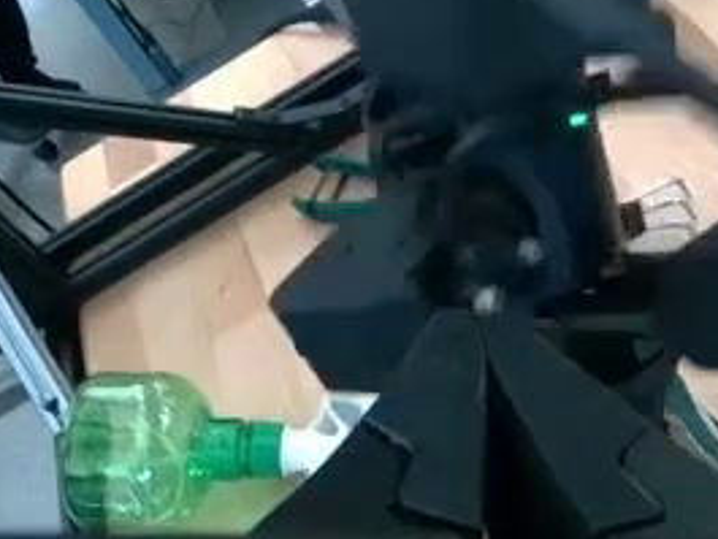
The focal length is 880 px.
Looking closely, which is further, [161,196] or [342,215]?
[161,196]

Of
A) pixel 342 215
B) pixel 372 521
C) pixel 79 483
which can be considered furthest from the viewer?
pixel 342 215

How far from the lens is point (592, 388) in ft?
0.270

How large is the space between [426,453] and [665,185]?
48.1cm

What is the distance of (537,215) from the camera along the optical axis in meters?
0.212

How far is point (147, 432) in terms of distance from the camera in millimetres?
485

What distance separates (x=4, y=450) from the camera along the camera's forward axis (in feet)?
6.262

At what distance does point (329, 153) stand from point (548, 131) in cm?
46.2

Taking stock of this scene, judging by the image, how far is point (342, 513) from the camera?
62mm

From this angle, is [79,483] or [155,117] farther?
[155,117]

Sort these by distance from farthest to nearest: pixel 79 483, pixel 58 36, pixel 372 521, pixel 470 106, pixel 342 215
pixel 58 36 → pixel 342 215 → pixel 79 483 → pixel 470 106 → pixel 372 521

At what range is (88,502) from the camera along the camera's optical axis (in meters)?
0.482

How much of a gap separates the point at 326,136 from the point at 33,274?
9.32 inches

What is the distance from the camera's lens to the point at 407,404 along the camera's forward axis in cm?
7.9

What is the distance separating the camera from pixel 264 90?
29.49 inches

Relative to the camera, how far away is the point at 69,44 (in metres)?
2.442

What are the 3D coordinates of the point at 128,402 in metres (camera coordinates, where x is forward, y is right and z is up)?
(0.492, -0.125, -0.071)

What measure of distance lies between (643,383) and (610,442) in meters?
0.178

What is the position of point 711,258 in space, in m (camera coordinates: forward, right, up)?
(0.210, 0.086, 0.003)

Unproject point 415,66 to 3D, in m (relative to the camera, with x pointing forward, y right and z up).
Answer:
(0.207, 0.014, 0.049)

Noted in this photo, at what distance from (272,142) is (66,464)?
278 millimetres

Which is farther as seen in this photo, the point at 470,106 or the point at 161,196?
the point at 161,196
